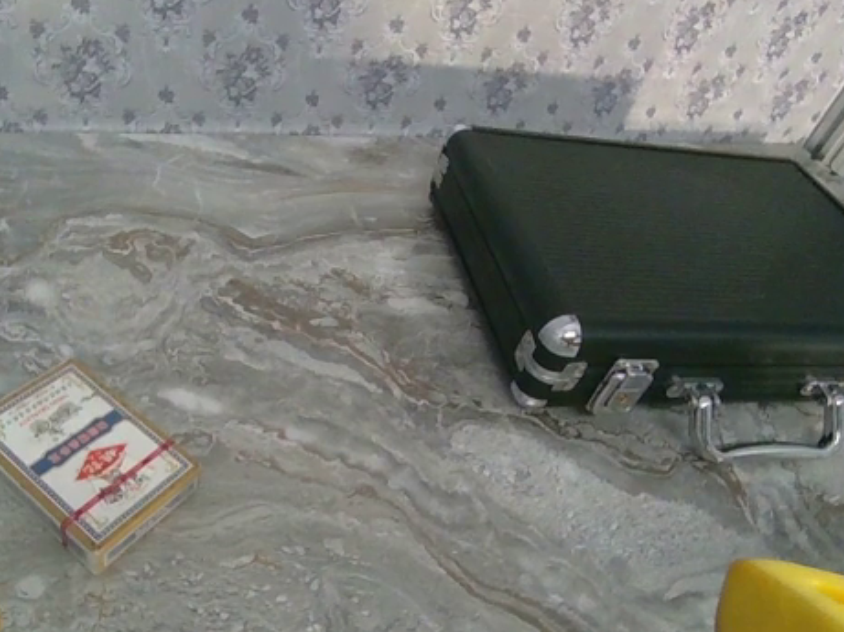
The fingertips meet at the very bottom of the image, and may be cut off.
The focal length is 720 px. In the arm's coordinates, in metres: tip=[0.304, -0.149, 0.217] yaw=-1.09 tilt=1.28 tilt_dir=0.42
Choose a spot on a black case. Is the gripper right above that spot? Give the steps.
Black case: pixel (680, 253)
Spot straight below the gripper: below the picture
Offset right in the picture ~ 0.227 m
Offset up in the picture ~ 0.303 m
Picture right, in the arm's axes = (cos(yaw), sin(yaw)) = (cos(-1.09), sin(-1.09)) = (0.462, -0.887)
Picture up, in the arm's axes = (-sin(yaw), cos(yaw)) = (0.887, 0.462)
Move = offset right * picture right + offset up * picture up = 0.227 * (0.462, -0.887) + 0.303 * (0.887, 0.462) = (0.374, -0.061) m
Target = tip + move = (0.304, -0.149) + (0.374, -0.061) = (0.678, -0.210) m
Distance to move = sqrt(0.374**2 + (-0.061)**2) = 0.379 m
Lined up (within 0.02 m)? 0.379 >= 0.02, so no
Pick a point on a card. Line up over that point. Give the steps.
Card: pixel (81, 460)
Spot straight below the gripper: below the picture
Offset right in the picture ~ -0.079 m
Offset up in the picture ~ 0.144 m
Picture right, in the arm's axes = (cos(yaw), sin(yaw)) = (cos(-1.09), sin(-1.09)) = (0.462, -0.887)
Picture up, in the arm's axes = (-sin(yaw), cos(yaw)) = (0.887, 0.462)
Move = offset right * picture right + offset up * picture up = -0.079 * (0.462, -0.887) + 0.144 * (0.887, 0.462) = (0.091, 0.137) m
Target = tip + move = (0.304, -0.149) + (0.091, 0.137) = (0.395, -0.012) m
Distance to move = sqrt(0.091**2 + 0.137**2) = 0.164 m
Lined up to begin with (within 0.02 m)? 0.164 >= 0.02, so no
